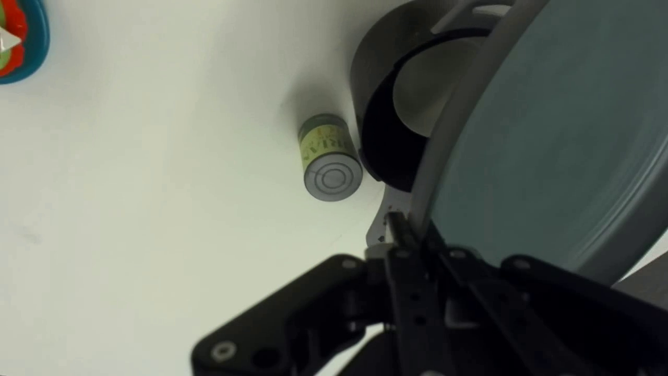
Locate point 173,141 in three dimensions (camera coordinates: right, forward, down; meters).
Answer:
(-0.131, 0.309, -0.038)

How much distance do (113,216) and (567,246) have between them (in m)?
0.352

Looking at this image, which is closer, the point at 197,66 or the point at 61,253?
the point at 197,66

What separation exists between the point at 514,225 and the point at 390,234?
77mm

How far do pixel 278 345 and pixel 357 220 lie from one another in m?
0.305

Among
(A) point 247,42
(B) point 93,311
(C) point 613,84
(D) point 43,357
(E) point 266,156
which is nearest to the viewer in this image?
(C) point 613,84

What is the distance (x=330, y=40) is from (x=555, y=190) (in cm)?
18.1

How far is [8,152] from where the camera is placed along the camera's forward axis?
294 mm

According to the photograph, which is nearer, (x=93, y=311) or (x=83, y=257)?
(x=83, y=257)

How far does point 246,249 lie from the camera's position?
0.394m

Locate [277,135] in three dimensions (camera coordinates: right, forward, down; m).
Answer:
(-0.049, 0.319, -0.045)

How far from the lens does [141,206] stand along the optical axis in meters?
0.342

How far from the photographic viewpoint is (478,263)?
12.4 centimetres

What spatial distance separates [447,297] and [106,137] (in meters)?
0.287

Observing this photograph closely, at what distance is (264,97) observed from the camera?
11.72 inches

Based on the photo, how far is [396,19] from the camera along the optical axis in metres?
0.249

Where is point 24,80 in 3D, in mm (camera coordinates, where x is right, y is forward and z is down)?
(-214, 264, -75)

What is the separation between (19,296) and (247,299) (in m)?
0.225

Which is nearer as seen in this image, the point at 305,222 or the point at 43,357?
the point at 305,222

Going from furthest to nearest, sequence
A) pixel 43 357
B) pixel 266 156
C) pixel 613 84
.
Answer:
pixel 43 357 > pixel 266 156 > pixel 613 84

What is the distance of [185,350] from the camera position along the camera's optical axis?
0.486 meters

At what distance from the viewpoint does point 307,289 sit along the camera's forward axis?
108 mm

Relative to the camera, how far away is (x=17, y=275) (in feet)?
1.209
